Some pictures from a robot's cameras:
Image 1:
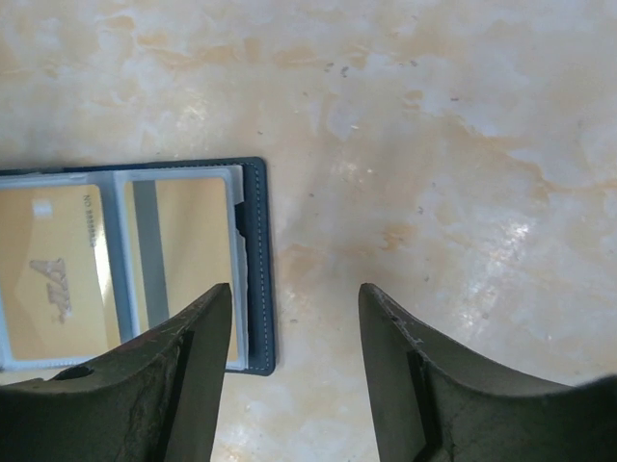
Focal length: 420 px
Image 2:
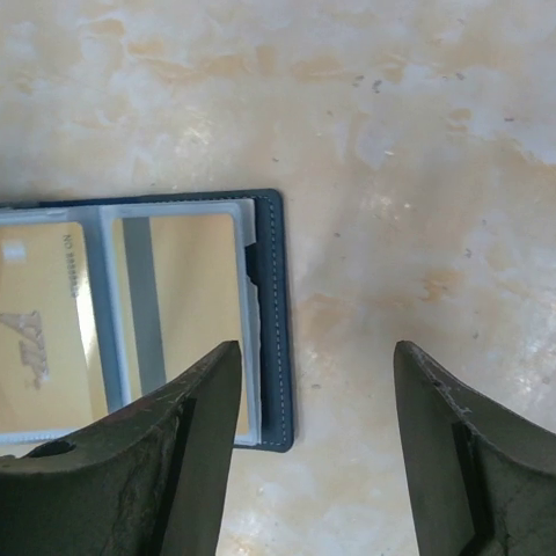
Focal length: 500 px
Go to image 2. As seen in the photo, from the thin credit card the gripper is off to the right.
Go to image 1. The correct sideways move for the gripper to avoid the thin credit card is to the right.
